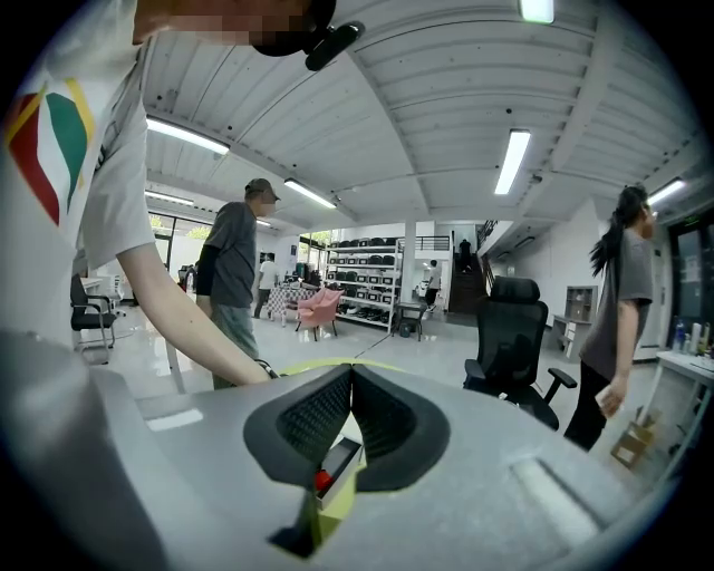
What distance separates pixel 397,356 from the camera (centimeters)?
roughly 226.0 cm

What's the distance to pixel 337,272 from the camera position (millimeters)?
roughly 4117 mm

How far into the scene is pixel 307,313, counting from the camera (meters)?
roughly 2.661 m

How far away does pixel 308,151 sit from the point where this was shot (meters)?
roughly 1.962 m

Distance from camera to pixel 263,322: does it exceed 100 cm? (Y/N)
Y

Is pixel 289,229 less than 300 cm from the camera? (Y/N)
N

